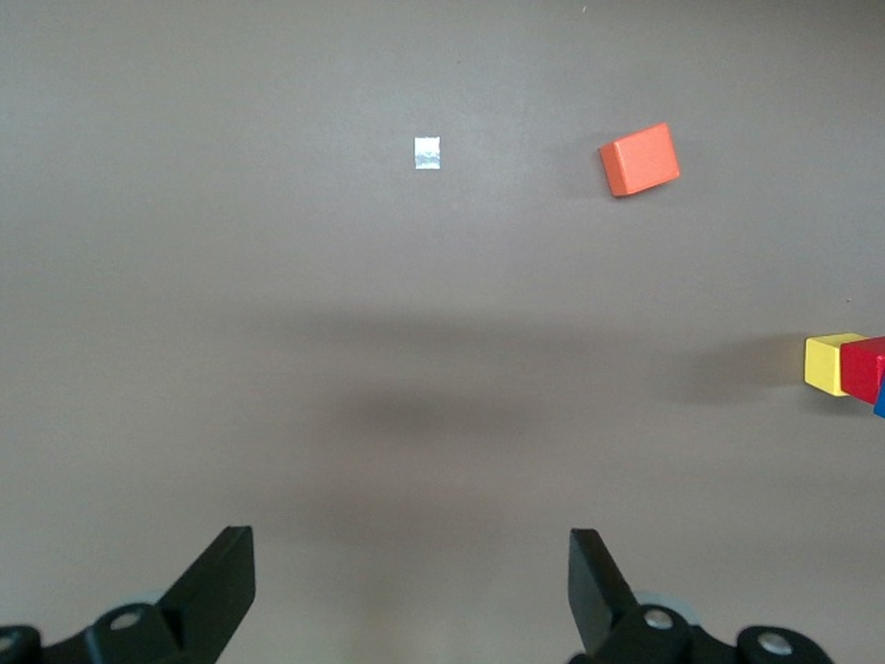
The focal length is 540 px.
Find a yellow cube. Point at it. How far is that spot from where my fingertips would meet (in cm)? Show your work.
Where the fingertips would meet: pixel (413, 540), depth ≈ 16.4 cm
Yellow cube: pixel (833, 363), depth ≈ 52.4 cm
Forward = object depth - fingertip depth = 52.4 - 16.4 = 36.0 cm
Right of the fingertips ≈ 39.1 cm
Down from the fingertips ≈ -3.7 cm
Distance = sqrt(forward^2 + right^2 + down^2) = sqrt(36.0^2 + 39.1^2 + (-3.7)^2) = 53.3 cm
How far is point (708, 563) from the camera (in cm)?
61.7
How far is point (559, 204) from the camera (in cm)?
52.9
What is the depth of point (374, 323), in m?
0.557
